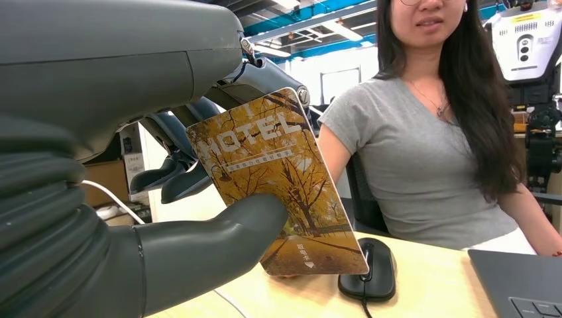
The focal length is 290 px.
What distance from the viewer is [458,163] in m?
0.589

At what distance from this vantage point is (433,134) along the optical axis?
59.8 centimetres

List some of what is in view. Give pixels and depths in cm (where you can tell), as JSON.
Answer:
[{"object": "golden room key card", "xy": [278, 185]}, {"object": "person", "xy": [423, 153], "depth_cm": 59.6}]

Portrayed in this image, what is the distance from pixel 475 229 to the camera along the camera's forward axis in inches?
24.33

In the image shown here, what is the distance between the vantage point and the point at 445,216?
0.628 meters

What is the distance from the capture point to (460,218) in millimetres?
622

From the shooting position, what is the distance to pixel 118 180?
779mm
